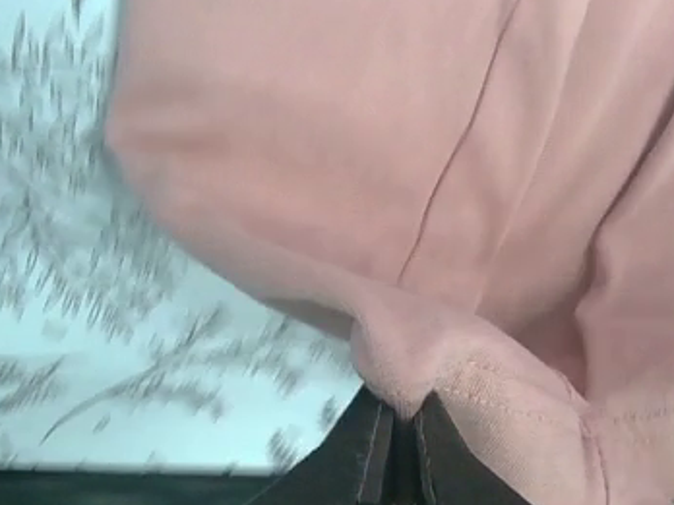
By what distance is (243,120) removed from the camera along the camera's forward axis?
0.622 ft

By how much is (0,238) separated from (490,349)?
124mm

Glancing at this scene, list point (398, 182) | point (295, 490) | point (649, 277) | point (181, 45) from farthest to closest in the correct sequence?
point (649, 277)
point (398, 182)
point (181, 45)
point (295, 490)

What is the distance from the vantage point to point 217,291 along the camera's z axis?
21.6cm

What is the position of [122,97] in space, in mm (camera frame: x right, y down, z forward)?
(-49, -35, 182)

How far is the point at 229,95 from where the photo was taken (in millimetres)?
187

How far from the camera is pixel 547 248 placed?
22.3cm

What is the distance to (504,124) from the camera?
8.12 inches

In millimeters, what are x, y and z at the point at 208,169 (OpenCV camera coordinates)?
(-30, -20, 188)

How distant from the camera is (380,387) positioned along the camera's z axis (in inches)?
5.36

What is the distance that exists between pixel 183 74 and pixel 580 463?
127 mm

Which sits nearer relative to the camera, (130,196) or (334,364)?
(130,196)

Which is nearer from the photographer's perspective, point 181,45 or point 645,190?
point 181,45

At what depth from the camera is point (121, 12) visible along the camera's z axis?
181 millimetres

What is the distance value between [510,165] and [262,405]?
0.343ft

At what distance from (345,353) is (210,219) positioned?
0.072m

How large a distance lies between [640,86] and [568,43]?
1.21 inches

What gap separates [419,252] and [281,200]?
0.136 ft

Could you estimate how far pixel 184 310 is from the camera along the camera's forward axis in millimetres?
216

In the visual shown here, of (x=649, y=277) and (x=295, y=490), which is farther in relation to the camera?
(x=649, y=277)

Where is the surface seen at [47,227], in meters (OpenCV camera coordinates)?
(-0.072, -0.006, 0.197)

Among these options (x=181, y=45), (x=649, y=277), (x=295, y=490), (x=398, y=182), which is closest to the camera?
(x=295, y=490)

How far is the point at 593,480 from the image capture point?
0.166 meters
